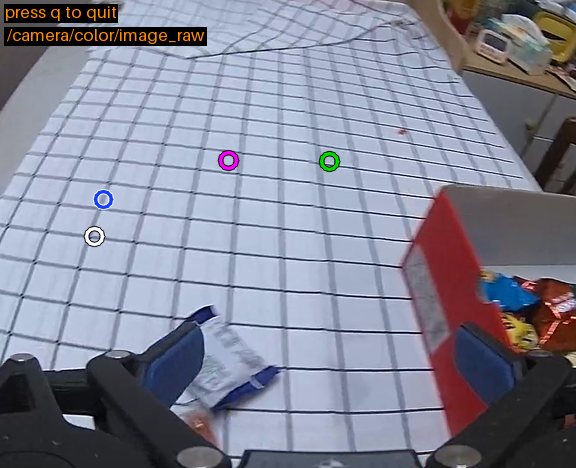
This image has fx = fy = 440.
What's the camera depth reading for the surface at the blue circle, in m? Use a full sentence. The photo places the surface at the blue circle at a depth of 0.431 m.
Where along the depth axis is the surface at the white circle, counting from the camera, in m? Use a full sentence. Measured from the camera, the surface at the white circle is 0.398 m away.
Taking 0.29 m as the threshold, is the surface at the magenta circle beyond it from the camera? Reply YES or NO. YES
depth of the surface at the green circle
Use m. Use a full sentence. From the viewpoint of this photo, the surface at the green circle is 0.539 m away.
